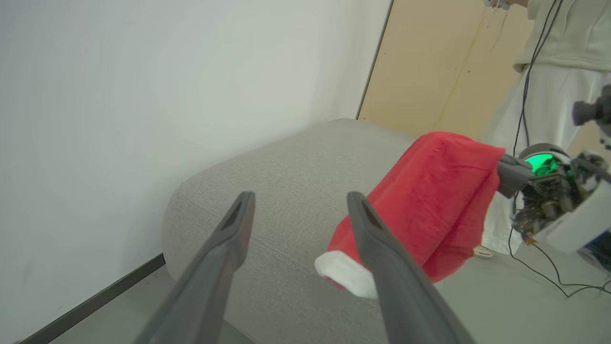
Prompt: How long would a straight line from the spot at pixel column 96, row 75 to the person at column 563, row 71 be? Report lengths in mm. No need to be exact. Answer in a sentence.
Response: The Euclidean distance from the spot at pixel column 96, row 75 to the person at column 563, row 71 measures 1064mm.

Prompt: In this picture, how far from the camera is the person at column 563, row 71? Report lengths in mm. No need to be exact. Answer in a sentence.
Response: The depth of the person at column 563, row 71 is 590mm.

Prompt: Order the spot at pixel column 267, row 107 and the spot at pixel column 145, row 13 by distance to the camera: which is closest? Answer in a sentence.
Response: Checking the spot at pixel column 267, row 107 against the spot at pixel column 145, row 13, the one with less depth is the spot at pixel column 145, row 13.

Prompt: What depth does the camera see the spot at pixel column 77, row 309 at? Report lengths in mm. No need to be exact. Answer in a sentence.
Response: The range from the camera to the spot at pixel column 77, row 309 is 459mm.

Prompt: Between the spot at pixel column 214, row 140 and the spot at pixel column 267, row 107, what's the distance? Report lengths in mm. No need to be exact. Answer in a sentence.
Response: Taking depth into account, the spot at pixel column 214, row 140 and the spot at pixel column 267, row 107 are 213mm apart.

